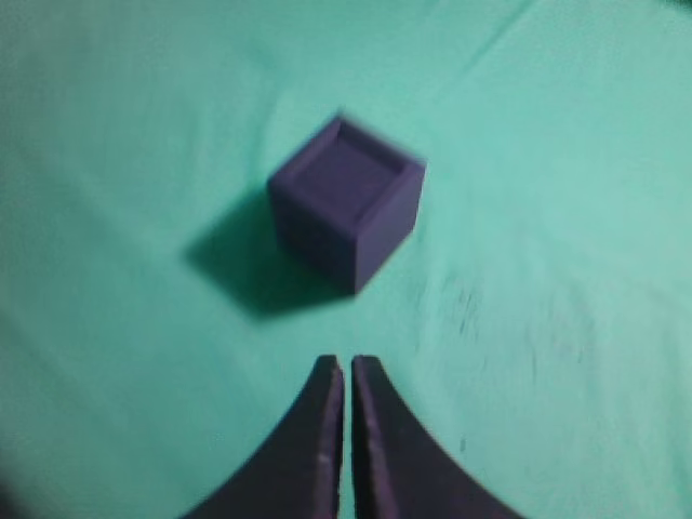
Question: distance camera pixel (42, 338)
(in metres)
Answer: 0.386

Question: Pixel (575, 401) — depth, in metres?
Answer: 0.366

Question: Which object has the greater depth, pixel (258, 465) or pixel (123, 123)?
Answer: pixel (123, 123)

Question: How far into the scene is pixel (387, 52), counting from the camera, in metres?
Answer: 0.568

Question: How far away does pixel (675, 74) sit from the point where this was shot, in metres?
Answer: 0.544

